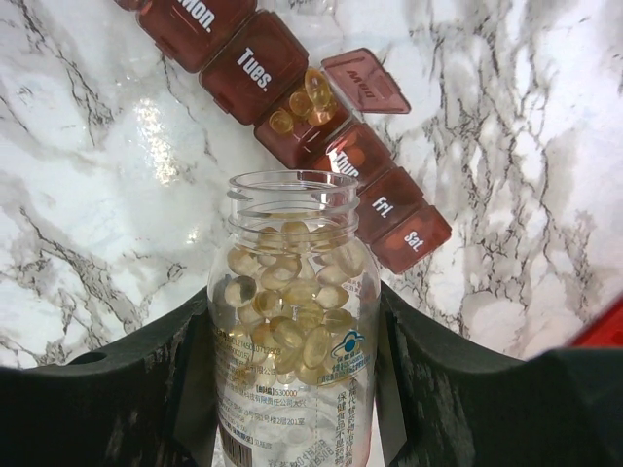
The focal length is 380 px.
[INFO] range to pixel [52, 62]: 159 mm
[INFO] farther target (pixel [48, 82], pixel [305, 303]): pixel [48, 82]
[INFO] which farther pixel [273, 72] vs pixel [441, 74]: pixel [441, 74]
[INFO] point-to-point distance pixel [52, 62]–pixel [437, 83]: 173 mm
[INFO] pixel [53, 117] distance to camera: 170 mm
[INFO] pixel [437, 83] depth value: 186 mm
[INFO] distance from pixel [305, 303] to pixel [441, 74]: 144 mm
